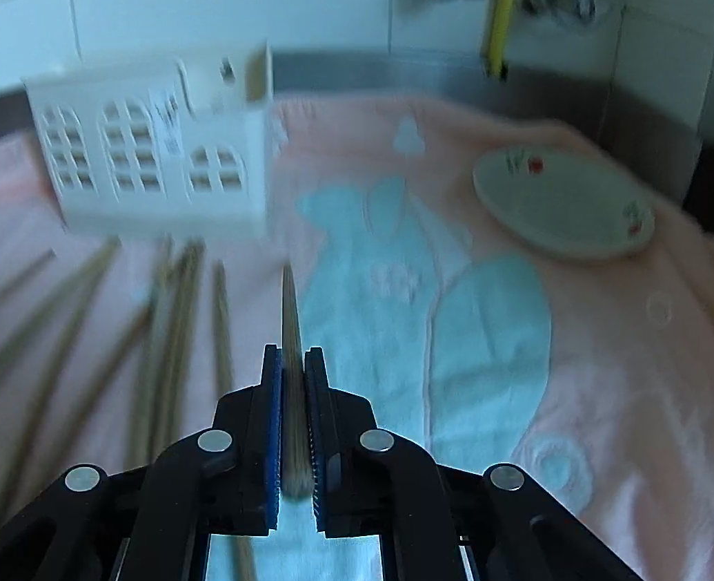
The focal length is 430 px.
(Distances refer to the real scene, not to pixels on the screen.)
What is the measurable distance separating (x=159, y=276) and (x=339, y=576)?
228 mm

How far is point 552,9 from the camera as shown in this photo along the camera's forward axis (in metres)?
0.347

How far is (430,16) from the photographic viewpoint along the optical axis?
0.377 metres

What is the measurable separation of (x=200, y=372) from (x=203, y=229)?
0.421ft

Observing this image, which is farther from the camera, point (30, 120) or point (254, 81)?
point (30, 120)

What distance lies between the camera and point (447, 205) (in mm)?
384

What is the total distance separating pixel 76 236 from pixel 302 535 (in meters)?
0.300

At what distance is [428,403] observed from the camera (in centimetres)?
22.5

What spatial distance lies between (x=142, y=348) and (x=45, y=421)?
0.251 feet

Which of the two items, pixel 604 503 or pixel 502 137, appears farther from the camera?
pixel 502 137

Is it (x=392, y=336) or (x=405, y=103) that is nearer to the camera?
(x=392, y=336)

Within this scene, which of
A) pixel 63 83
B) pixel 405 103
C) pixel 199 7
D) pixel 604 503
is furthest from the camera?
pixel 405 103

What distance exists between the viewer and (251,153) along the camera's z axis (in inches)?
10.81

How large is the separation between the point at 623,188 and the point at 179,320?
43.0 centimetres

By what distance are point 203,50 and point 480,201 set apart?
0.276 meters

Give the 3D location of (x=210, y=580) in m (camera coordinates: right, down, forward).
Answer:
(-0.056, 0.126, 0.143)

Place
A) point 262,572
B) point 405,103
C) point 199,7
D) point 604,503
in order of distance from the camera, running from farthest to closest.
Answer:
point 405,103
point 199,7
point 604,503
point 262,572

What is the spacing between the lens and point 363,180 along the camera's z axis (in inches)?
16.08

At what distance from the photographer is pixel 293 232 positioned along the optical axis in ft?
1.098

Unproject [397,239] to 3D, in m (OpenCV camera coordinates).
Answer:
(0.033, -0.040, 0.339)

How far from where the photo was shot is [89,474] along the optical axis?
57 mm

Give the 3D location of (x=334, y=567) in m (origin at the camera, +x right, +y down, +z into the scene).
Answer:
(-0.005, 0.120, 0.156)

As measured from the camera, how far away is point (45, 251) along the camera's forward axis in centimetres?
28.4
